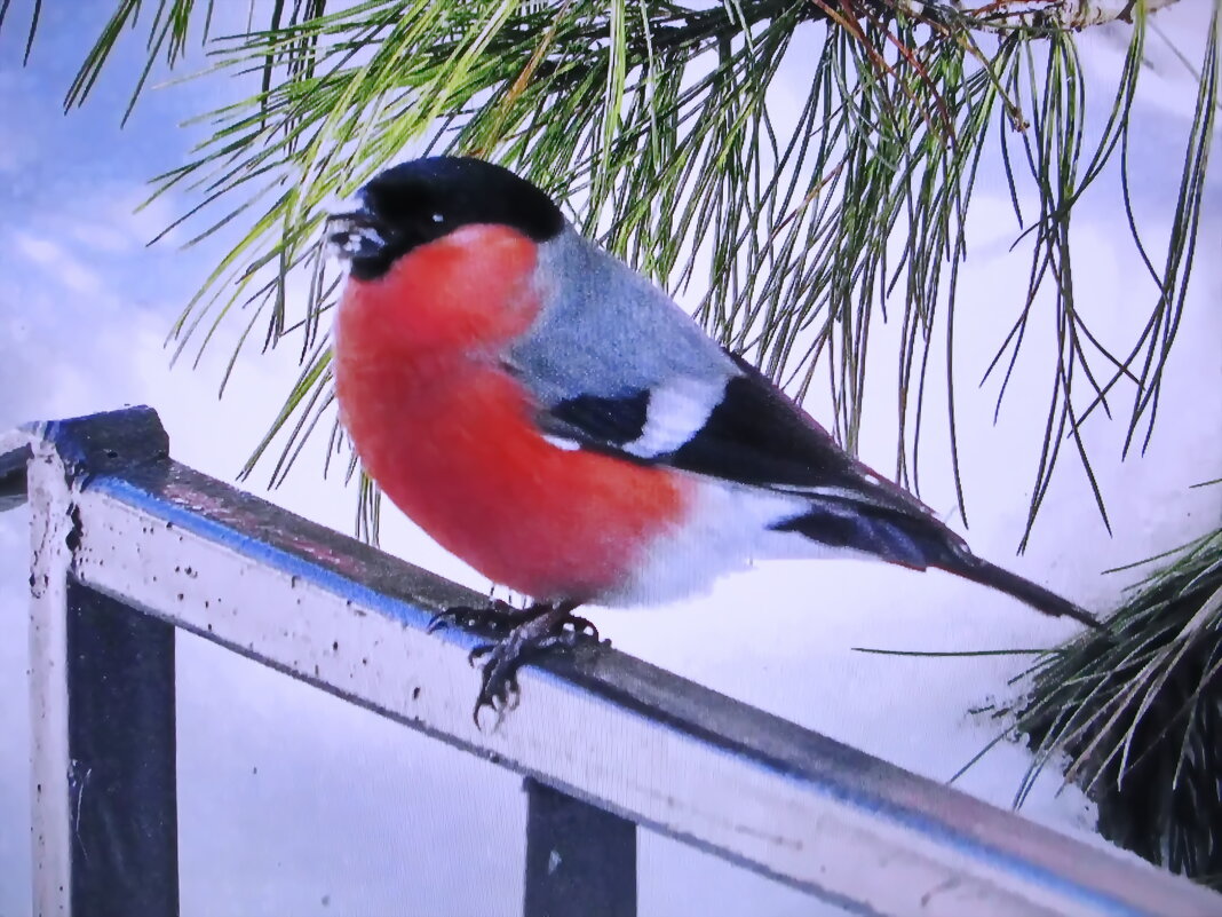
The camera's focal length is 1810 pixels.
- How far away from the viewer does the bird at (581,419) sit (cm)?
= 32.3
- What is the real-world size of the bird at (581,419) at its longest (cm)?
= 15.5
- Give me the width of the bird at (581,419), please. [cm]
= 8.3
